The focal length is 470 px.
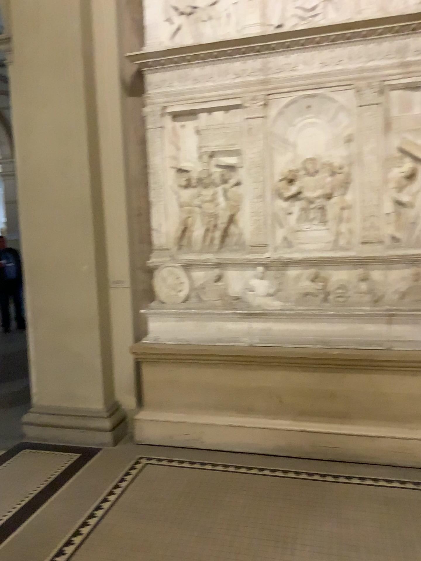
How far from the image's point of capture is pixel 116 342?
373 centimetres

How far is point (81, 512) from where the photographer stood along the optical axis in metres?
2.68

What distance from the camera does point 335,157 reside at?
3234mm

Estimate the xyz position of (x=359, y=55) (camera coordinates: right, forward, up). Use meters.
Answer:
(0.98, 3.10, 1.49)

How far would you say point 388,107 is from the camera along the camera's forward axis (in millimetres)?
3102

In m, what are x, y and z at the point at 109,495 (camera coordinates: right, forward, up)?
(-0.62, 2.85, -1.32)

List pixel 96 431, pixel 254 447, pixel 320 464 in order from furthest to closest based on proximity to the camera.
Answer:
pixel 96 431 → pixel 254 447 → pixel 320 464

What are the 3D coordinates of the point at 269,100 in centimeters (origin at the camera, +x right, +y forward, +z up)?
(41, 329, 125)

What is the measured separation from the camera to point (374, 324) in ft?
10.3

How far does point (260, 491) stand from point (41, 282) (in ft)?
7.32

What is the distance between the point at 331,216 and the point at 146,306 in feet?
5.05

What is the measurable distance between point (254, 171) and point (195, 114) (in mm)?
616

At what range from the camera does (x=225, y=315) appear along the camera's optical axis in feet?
11.2

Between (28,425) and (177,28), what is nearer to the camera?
(177,28)

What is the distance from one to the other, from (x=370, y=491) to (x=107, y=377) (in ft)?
6.67

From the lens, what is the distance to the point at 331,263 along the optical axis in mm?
3293

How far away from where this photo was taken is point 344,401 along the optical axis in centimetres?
321

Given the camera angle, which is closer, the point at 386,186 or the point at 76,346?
the point at 386,186

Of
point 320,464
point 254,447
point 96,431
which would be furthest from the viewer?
point 96,431

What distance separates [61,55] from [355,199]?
2.38 m

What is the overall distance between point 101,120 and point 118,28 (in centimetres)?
74

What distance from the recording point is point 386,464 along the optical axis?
10.0 feet

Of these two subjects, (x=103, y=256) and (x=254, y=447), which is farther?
(x=103, y=256)
